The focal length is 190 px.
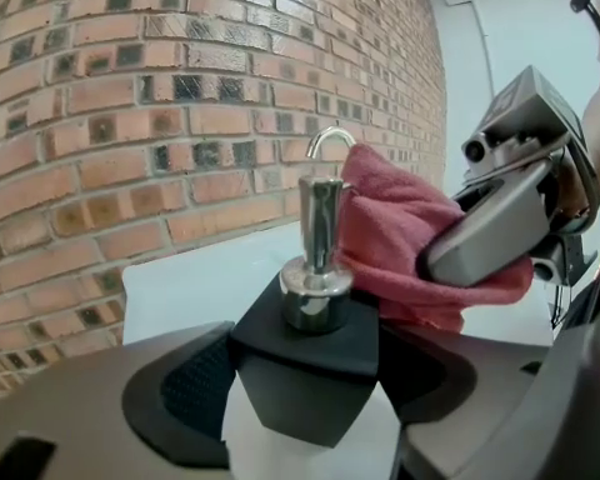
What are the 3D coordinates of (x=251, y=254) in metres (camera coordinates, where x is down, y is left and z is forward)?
(0.030, 0.099, 0.382)

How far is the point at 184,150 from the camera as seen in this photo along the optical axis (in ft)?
0.900

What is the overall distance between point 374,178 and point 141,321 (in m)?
0.330

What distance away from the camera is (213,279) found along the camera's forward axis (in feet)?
1.075

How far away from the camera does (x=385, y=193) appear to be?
8.6 centimetres

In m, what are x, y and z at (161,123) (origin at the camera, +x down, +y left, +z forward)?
(-0.188, 0.228, 0.235)

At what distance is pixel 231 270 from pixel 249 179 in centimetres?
18.6

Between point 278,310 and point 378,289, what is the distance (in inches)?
2.10

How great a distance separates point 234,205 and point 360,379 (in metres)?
0.359

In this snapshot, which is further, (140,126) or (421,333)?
(140,126)

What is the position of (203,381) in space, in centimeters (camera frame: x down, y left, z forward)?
(6.9, 4.6, 7.4)

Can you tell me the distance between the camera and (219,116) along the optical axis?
0.947ft

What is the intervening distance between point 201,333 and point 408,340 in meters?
0.104

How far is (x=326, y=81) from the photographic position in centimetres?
39.7

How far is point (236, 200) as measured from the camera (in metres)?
0.364

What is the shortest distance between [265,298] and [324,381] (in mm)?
53

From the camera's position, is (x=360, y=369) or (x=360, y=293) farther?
(x=360, y=293)

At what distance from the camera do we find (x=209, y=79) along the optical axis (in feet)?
0.824

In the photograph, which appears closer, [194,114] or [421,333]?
[421,333]

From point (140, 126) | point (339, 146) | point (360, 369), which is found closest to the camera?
point (360, 369)

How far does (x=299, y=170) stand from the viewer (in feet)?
1.424

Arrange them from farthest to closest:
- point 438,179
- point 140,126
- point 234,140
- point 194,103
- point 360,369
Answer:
point 438,179 > point 234,140 > point 194,103 > point 140,126 > point 360,369

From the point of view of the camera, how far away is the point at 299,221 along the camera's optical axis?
0.479 metres
